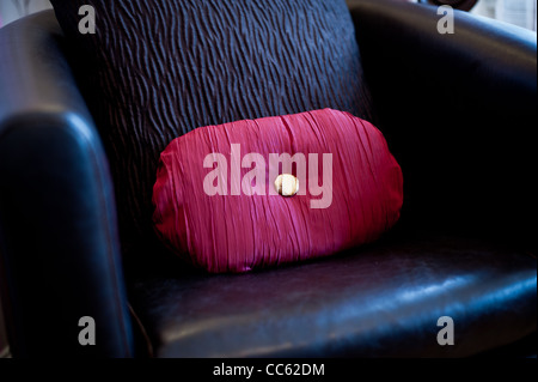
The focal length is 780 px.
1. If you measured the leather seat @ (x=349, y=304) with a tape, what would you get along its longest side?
In real life, the leather seat @ (x=349, y=304) is about 19.1in long.
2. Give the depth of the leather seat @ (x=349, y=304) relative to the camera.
Seen from the camera, the leather seat @ (x=349, y=304) lies at a depth of 37.4in.
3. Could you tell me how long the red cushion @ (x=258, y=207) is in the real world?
The estimate for the length of the red cushion @ (x=258, y=207) is 13.5in.
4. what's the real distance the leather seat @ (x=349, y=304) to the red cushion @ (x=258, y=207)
In the real scene, the leather seat @ (x=349, y=304) and the red cushion @ (x=258, y=207) are separated by 8.0in, point to point.
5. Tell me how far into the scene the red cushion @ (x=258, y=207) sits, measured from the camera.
The red cushion @ (x=258, y=207) sits 42.4in from the camera.
